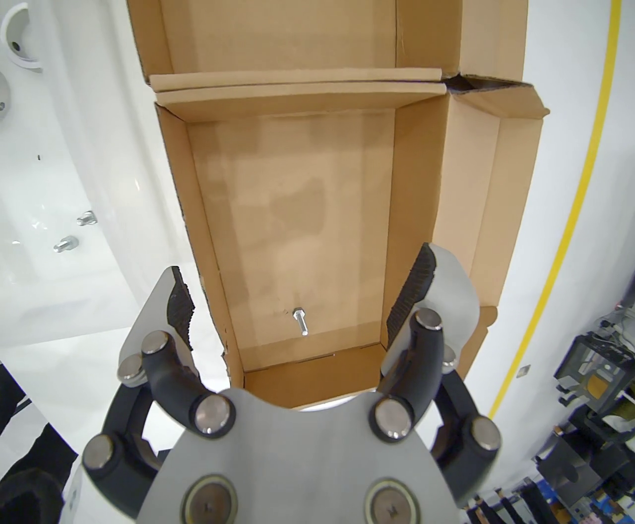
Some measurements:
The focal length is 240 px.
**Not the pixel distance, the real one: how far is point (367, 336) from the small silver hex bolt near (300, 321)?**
4.4 inches.

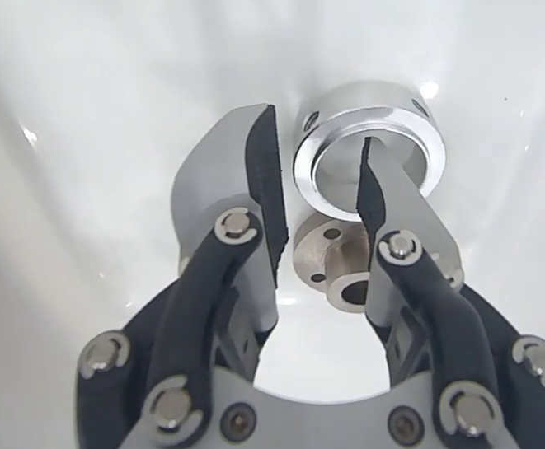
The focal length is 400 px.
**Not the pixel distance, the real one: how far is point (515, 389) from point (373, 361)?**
8.1 inches.

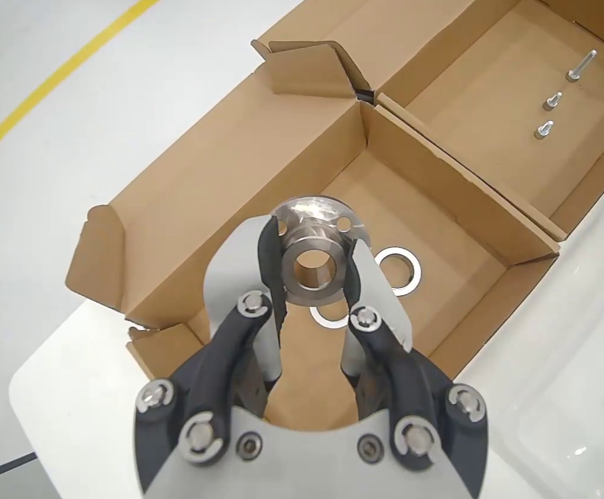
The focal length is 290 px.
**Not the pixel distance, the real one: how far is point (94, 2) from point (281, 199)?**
82.0 inches.

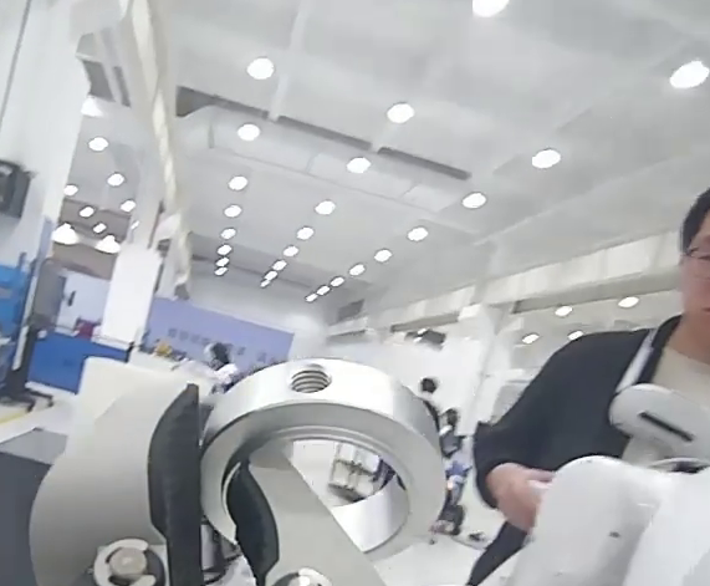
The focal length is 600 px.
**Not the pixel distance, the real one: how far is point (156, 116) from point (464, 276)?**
183.8 inches.

